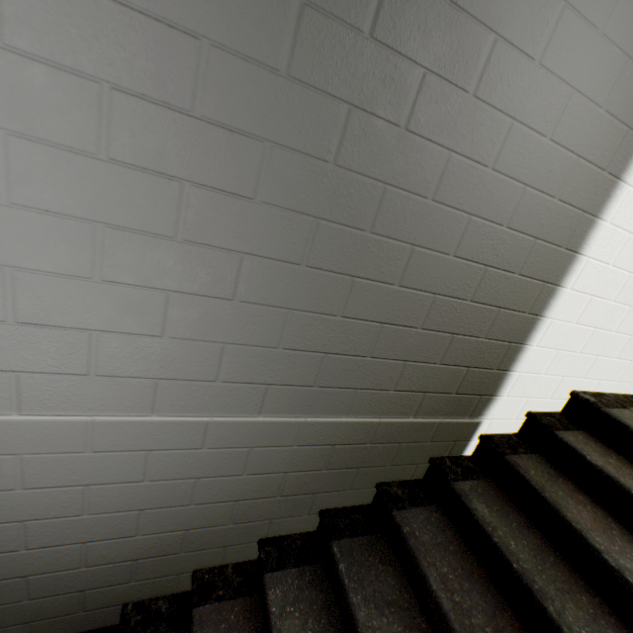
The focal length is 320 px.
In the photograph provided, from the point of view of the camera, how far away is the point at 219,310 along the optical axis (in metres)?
1.07

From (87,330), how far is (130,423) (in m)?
0.39

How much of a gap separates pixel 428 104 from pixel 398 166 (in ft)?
0.65

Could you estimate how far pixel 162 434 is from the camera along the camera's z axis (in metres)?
1.21

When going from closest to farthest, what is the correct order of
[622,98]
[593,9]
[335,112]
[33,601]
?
[335,112] → [593,9] → [622,98] → [33,601]

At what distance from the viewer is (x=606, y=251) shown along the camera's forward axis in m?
1.57

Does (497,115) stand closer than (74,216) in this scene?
No

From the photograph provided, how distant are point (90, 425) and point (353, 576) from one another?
1.31 meters

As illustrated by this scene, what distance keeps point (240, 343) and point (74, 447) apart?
69 cm

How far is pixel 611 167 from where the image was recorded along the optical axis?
1.35 metres

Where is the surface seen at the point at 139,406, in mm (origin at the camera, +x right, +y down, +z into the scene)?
(-632, 321, 1134)

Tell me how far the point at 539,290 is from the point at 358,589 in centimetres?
162

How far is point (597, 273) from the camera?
1.62m

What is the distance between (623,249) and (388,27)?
5.25 ft

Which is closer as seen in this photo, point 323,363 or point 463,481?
point 323,363

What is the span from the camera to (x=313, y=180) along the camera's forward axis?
0.99 metres

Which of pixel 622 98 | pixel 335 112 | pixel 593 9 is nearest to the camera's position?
pixel 335 112

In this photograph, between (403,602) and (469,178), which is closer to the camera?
(469,178)

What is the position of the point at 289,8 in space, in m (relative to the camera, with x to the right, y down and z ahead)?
(-0.07, -0.78, 0.80)

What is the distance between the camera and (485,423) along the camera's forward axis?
1881 mm

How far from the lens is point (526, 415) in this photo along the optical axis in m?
1.96

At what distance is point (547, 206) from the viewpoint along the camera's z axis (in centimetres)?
133

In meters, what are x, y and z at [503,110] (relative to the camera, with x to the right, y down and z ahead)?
(0.64, -0.71, 1.09)
